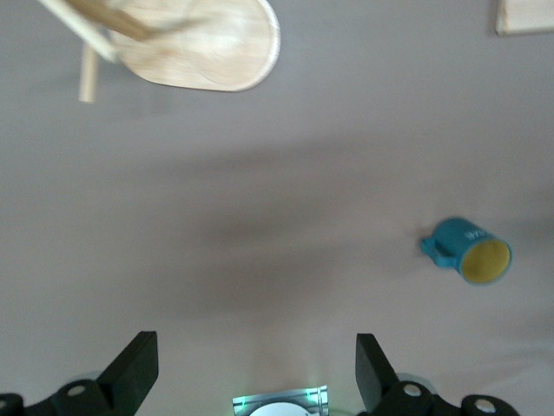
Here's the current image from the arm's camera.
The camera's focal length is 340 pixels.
Find the distance between the spot at <173, 340> and the camera. Reply in plain English.
The spot at <173, 340> is at a depth of 61.7cm.
Pick the farther one: the spot at <426, 51> or the spot at <481, 181>. Reply in plain English.
From the camera's viewpoint, the farther of the spot at <426, 51> and the spot at <481, 181> is the spot at <481, 181>.
How far is the spot at <158, 54> from me, looking through this camera? Reply in plain English.
The spot at <158, 54> is at a depth of 45.5cm.
When you look at this picture and think about how far things are from the camera, which would you say is nearer, the spot at <304, 71> or the spot at <337, 332>? Reply in plain English.
Comparing the spot at <304, 71> with the spot at <337, 332>, the nearer to the camera is the spot at <304, 71>.
Would you say the spot at <138, 104> sits under 65cm away from the camera? Return a boolean.
true
Give me the direct distance from the spot at <481, 181> to the spot at <426, 51>. Reply in plain English.
The segment joining the spot at <481, 181> and the spot at <426, 51> has a length of 23.0cm.
How far do you reckon the spot at <138, 104> is from the spot at <337, 332>? Reply in plain English.
The spot at <138, 104> and the spot at <337, 332> sit about 51.9cm from each other.
